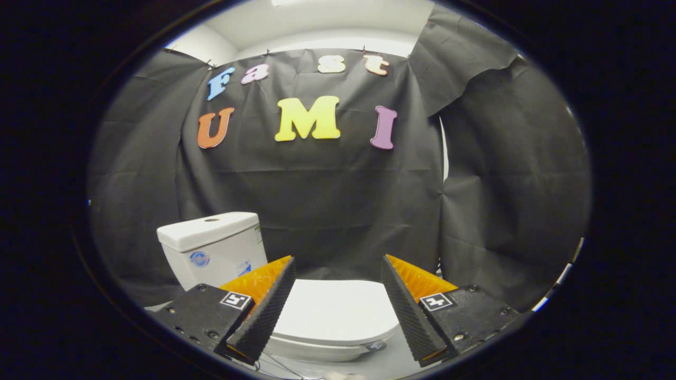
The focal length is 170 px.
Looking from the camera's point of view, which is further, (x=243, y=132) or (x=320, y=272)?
(x=320, y=272)

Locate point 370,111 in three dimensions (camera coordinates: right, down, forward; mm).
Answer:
(167, -557, 912)

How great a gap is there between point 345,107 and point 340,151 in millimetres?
312

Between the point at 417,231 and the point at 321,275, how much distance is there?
27.95 inches

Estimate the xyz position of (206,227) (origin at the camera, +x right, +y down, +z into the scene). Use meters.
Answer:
(-0.327, 0.097, 0.299)

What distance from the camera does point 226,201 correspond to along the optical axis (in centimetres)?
91.5

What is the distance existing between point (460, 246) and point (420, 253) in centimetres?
29.6

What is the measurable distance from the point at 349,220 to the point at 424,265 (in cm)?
60.7

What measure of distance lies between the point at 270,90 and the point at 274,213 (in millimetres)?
917

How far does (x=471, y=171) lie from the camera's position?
62.6 cm

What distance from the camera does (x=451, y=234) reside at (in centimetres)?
74.7

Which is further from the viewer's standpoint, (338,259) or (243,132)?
(338,259)

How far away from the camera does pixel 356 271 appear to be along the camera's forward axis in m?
1.014

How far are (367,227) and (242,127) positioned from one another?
3.512ft

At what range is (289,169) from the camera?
92.9cm

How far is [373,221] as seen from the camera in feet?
3.290

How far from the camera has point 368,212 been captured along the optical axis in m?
0.995

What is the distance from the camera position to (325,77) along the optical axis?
33.67 inches

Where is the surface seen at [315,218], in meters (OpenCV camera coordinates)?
(-0.161, 0.182, 0.988)

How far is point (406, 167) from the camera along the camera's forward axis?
0.943 metres
